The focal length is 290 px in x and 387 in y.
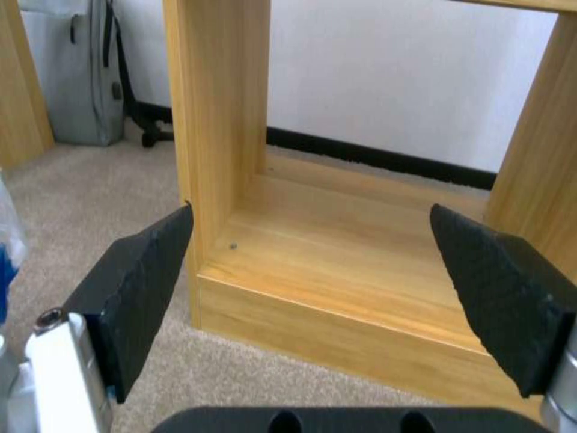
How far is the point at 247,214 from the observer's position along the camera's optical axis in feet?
1.871

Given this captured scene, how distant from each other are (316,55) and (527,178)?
607mm

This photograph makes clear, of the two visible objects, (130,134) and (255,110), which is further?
(130,134)

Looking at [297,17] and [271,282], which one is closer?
[271,282]

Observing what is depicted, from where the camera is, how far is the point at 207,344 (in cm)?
48.2

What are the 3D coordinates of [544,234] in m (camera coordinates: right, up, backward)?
(0.437, -0.022, -0.495)

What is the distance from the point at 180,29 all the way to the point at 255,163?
376 mm

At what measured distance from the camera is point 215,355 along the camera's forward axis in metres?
0.471

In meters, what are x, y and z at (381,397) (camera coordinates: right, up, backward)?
(0.141, -0.207, -0.447)

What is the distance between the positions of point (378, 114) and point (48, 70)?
100.6cm

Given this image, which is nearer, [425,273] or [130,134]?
[425,273]

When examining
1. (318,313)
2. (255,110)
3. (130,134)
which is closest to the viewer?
(318,313)

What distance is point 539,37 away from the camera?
787 mm

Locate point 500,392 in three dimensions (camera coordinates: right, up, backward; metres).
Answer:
(0.302, -0.186, -0.412)

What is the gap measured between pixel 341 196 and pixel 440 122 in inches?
19.04

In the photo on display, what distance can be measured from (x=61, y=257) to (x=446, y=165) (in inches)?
41.69

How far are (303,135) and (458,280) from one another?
0.929 m

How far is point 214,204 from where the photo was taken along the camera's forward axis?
47.6cm

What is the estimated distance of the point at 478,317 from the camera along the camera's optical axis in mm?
99

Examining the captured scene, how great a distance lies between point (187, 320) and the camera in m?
0.511

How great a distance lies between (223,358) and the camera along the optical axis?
46.8 cm

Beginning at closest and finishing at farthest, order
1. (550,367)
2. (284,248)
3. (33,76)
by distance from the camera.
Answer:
(550,367), (284,248), (33,76)

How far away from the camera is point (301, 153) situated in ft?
3.345
